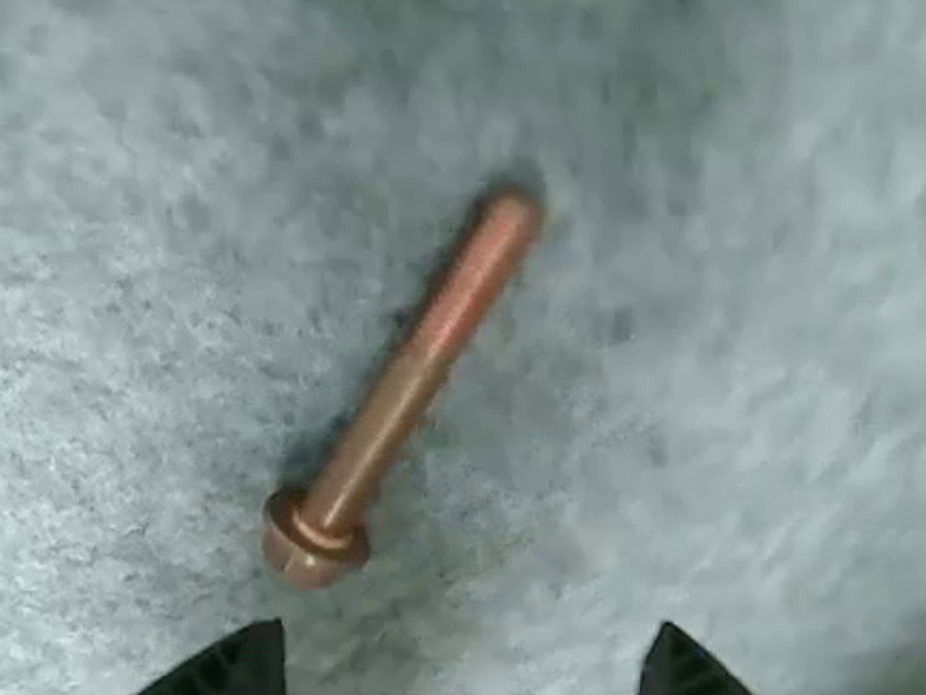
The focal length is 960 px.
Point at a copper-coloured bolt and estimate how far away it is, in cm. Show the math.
Pixel: (314, 529)
Opposite edges: (290, 580), (489, 200)
Apparent size = √((489 - 290)² + (580 - 200)²) = 429 px
Actual size ≈ 7.3 cm
Distance = focal length · actual size / apparent size = 960 · 7.3 / 429 = 16.3 cm
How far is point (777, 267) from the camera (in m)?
0.150
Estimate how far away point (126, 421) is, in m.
0.169
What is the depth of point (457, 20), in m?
0.130
